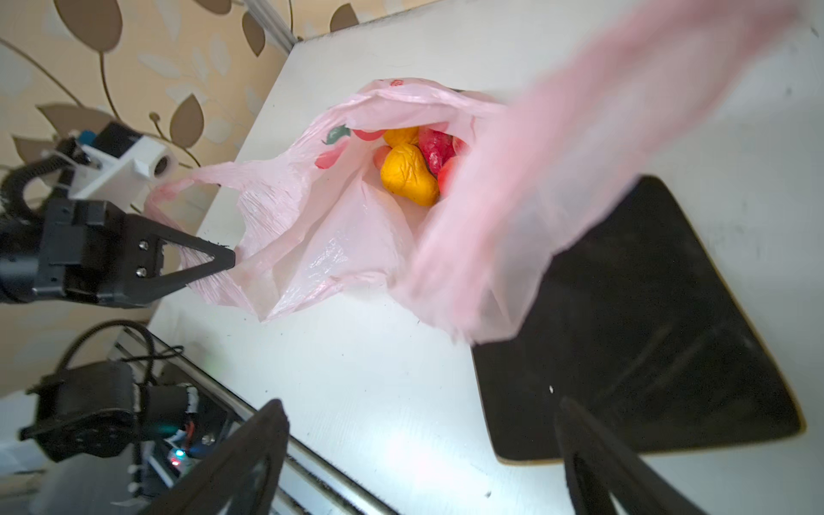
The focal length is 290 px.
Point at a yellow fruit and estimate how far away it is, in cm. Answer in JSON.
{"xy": [407, 179], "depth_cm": 35.1}
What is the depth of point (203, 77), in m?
0.647
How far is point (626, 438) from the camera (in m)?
0.210
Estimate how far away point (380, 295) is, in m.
0.361
